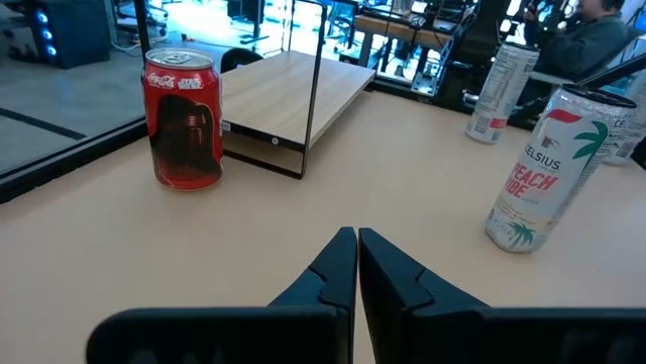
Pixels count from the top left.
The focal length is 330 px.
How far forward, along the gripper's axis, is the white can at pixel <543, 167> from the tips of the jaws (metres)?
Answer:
0.160
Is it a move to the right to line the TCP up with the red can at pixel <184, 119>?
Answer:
No
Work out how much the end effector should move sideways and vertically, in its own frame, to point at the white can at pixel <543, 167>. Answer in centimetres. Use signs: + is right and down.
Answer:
[+16.8, +2.1]
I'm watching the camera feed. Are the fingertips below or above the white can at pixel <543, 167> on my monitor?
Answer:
Below
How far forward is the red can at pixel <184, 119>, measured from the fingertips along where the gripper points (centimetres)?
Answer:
17.8
